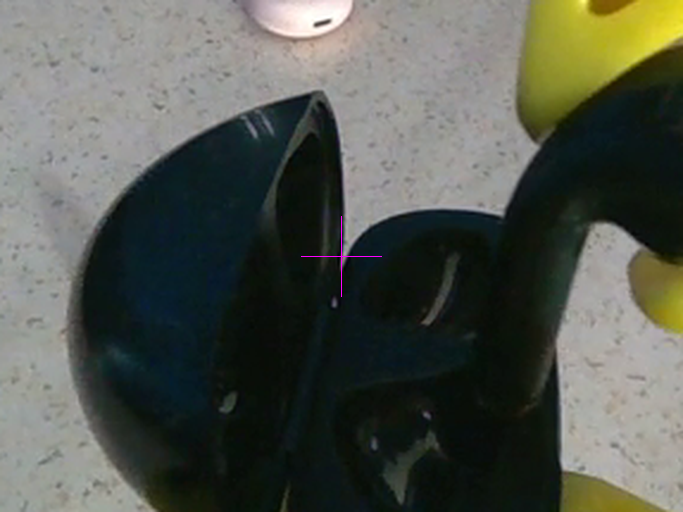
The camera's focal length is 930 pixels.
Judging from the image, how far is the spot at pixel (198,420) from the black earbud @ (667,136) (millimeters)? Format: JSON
{"result_mm": 35}
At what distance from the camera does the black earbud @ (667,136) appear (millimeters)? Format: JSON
{"result_mm": 56}
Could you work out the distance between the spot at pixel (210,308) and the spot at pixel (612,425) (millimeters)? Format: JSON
{"result_mm": 250}
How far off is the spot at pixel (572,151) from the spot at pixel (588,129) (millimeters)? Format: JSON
{"result_mm": 2}
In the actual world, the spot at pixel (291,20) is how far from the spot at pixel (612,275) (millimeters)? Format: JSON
{"result_mm": 179}
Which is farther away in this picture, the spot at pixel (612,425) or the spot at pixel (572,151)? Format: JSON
{"result": "spot at pixel (612,425)"}
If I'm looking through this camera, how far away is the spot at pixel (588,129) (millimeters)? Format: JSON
{"result_mm": 60}
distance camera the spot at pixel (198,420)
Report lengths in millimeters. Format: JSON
{"result_mm": 63}
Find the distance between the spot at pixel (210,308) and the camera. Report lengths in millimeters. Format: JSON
{"result_mm": 65}
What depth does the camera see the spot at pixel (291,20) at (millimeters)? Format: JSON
{"result_mm": 404}
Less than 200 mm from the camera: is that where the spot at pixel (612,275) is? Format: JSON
{"result": false}
